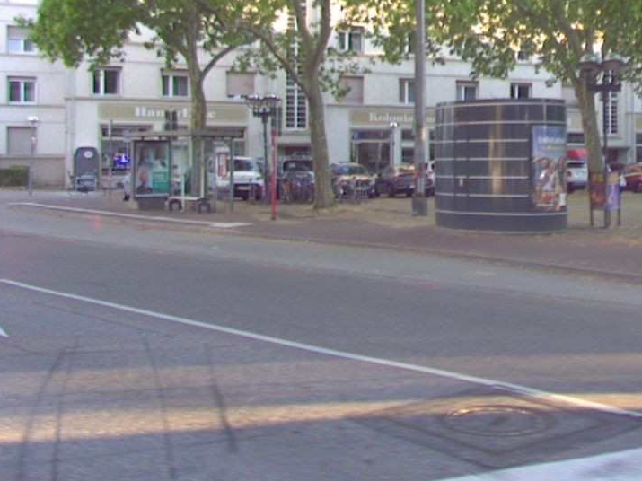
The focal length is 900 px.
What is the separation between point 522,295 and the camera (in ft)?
38.0

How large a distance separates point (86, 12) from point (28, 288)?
19.9 m

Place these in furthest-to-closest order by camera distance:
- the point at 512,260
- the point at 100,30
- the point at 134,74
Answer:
the point at 134,74
the point at 100,30
the point at 512,260

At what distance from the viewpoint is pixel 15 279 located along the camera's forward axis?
1428 centimetres

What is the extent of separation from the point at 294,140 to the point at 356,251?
3574 centimetres

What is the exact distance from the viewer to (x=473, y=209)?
18.3 m

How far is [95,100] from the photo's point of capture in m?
51.2

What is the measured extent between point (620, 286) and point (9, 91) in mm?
52991

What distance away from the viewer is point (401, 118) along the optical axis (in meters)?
55.3

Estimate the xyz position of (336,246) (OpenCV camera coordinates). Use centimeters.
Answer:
(39, 12, 1950)

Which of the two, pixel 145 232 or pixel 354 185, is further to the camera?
pixel 354 185

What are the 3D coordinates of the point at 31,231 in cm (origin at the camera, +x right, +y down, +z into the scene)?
(-762, -32, 2647)

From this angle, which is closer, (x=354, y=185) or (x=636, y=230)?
(x=636, y=230)

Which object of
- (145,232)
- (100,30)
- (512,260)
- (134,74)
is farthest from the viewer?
(134,74)

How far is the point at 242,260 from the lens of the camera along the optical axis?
57.0ft

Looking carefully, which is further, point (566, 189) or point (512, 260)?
point (566, 189)

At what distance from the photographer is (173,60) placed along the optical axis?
139ft

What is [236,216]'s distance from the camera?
2818cm

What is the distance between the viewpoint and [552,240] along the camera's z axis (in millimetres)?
17211

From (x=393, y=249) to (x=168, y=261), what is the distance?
13.9 ft

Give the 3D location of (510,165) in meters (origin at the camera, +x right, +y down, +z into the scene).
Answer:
(3.82, -1.45, 17.76)

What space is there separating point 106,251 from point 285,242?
12.2 ft

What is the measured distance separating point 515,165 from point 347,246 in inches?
158
